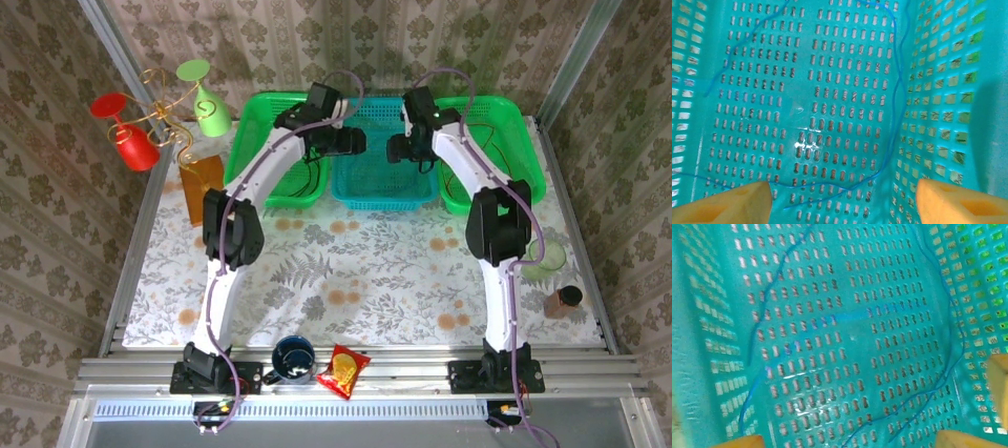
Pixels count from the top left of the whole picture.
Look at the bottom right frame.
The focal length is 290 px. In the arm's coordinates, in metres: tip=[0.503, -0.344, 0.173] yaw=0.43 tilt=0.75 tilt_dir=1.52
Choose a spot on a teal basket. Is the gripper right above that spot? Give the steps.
Teal basket: at (686, 349)
Spot straight below the gripper: (775, 419)
Error right in the image ≈ -0.054 m
Error up in the image ≈ 0.037 m
Image right, in the arm's axes = (cos(yaw), sin(yaw)) = (cos(0.43), sin(0.43)) = (0.909, 0.417)
Image up, in the arm's axes = (-sin(yaw), cos(yaw)) = (-0.417, 0.909)
Move = error right × image right + error up × image up = -0.054 × (0.909, 0.417) + 0.037 × (-0.417, 0.909) = (-0.065, 0.011) m
New position = tip + move = (0.503, -0.344) + (-0.065, 0.011) = (0.438, -0.333) m
Distance to move = √((-0.065)² + 0.011²) = 0.066 m
Lined up (within 0.02 m)? 0.066 ≥ 0.02, so no
